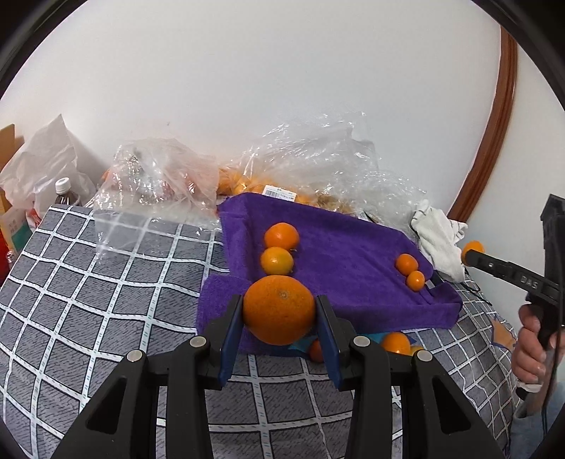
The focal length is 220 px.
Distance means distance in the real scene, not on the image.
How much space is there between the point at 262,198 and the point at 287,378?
0.829 ft

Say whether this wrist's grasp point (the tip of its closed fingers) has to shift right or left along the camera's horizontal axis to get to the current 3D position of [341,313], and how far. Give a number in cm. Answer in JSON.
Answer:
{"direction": "right", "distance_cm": 5.4}

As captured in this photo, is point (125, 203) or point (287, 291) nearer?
point (287, 291)

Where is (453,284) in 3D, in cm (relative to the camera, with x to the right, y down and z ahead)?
(40.0, 8.9, 37.5)

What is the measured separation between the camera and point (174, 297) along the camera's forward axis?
172 mm

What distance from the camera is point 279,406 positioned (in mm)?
125

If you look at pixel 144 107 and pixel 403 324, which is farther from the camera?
pixel 144 107

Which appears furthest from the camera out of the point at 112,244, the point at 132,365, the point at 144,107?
the point at 144,107

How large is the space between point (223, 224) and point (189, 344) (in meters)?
0.193

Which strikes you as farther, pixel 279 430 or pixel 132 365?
pixel 279 430

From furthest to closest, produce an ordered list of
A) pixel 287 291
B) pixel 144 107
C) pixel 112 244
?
pixel 144 107, pixel 112 244, pixel 287 291

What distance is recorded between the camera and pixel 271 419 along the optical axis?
0.375ft

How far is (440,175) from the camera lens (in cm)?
50.7

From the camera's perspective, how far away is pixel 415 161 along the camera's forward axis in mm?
472

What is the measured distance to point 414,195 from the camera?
1.548ft

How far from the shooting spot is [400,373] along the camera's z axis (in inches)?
2.41

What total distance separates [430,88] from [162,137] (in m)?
0.647

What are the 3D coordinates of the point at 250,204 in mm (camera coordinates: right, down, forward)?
(-43, -59, 310)

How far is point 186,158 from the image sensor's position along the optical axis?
0.300 m

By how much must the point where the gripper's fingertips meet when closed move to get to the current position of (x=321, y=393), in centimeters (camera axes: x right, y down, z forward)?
(3.3, 8.3, 1.1)

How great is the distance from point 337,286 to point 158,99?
461mm

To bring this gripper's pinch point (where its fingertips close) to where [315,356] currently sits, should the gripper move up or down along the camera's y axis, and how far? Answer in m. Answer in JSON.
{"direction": "down", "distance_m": 0.057}

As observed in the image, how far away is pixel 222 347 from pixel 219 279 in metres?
0.091

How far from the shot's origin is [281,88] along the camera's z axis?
0.340 meters

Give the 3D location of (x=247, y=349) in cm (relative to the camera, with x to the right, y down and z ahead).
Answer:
(-2.5, 8.2, 15.5)

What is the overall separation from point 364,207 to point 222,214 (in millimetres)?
296

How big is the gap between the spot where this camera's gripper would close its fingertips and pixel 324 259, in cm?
17.7
